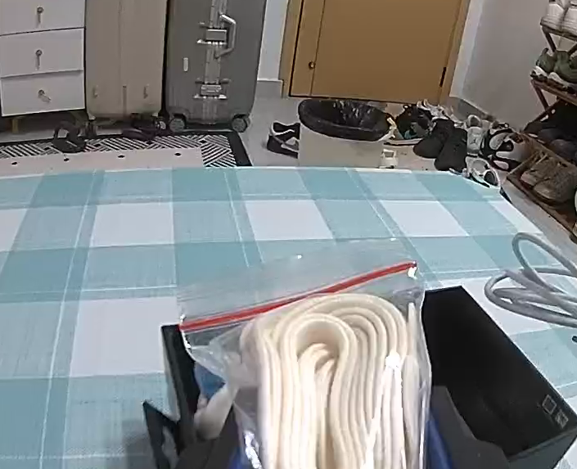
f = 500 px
Is the point at (448, 167) or the point at (38, 358) the nearer one?
Answer: The point at (38, 358)
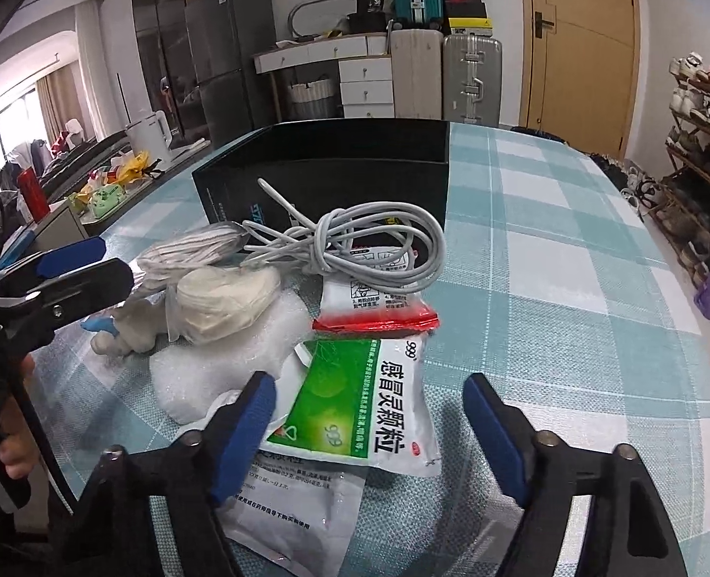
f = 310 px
Is the point at (487, 228) or the point at (193, 344) the nearer one?
Answer: The point at (193, 344)
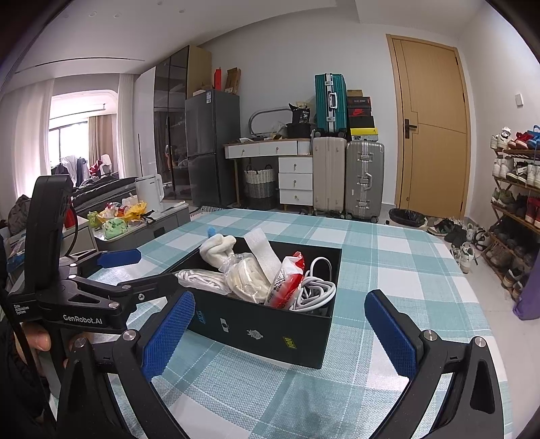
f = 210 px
Is the point at (306, 102) or the point at (322, 361) the nearer one?
Answer: The point at (322, 361)
